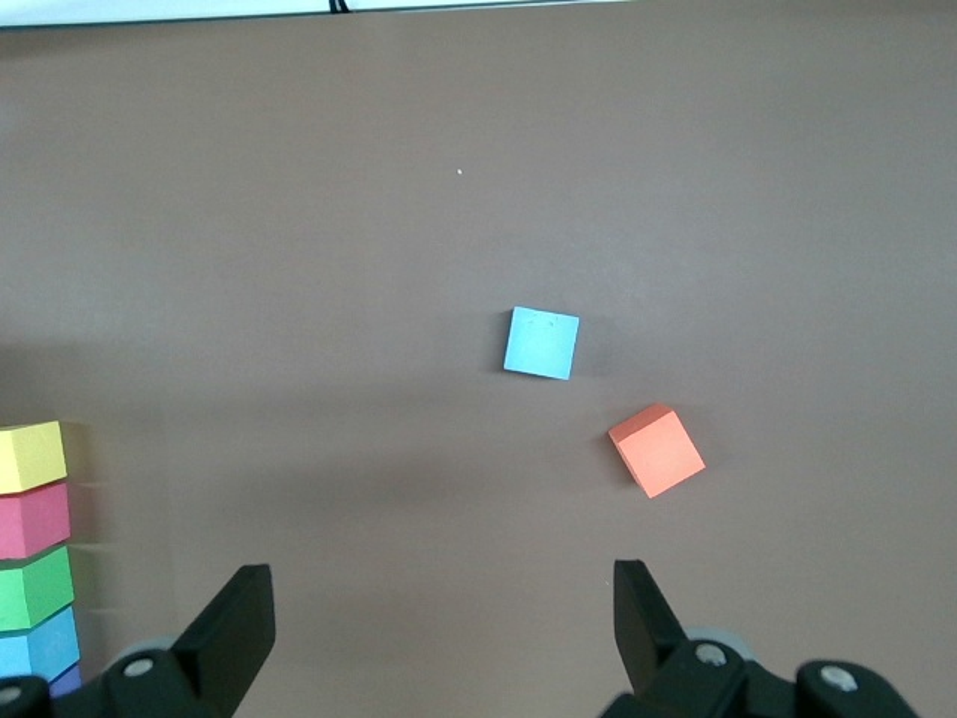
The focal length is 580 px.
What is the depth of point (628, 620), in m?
0.135
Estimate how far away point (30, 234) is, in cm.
59.7
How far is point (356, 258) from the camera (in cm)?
59.1
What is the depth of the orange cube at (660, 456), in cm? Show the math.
True size ≈ 7.4 cm
Edges: (637, 415), (676, 484)
Size in the image = sqrt((676 - 637)^2 + (484 - 415)^2) = 79 px
Distance from the camera = focal length * true size / size in the image = 580 * 7.4 / 79 = 54.3 cm
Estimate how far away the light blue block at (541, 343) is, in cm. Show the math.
True size ≈ 6.1 cm
Edges: (508, 337), (573, 349)
Size in the image = sqrt((573 - 508)^2 + (349 - 337)^2) = 66 px
Distance from the camera = focal length * true size / size in the image = 580 * 6.1 / 66 = 53.6 cm
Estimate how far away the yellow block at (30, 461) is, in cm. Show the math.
True size ≈ 6.1 cm
Edges: (26, 426), (34, 487)
Size in the image = sqrt((34 - 26)^2 + (487 - 426)^2) = 62 px
Distance from the camera = focal length * true size / size in the image = 580 * 6.1 / 62 = 57.1 cm
